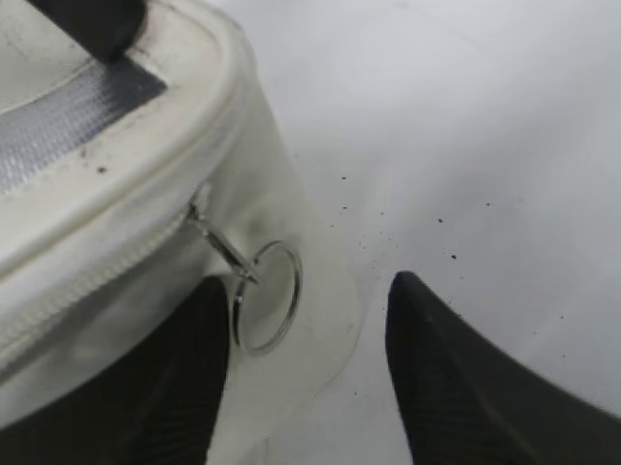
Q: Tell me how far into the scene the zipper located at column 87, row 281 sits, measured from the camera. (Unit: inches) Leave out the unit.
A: 3.1
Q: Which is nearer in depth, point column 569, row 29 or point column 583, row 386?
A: point column 583, row 386
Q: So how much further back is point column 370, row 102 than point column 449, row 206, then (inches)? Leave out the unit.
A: 2.0
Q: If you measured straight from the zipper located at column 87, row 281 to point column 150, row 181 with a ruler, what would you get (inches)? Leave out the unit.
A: 0.8
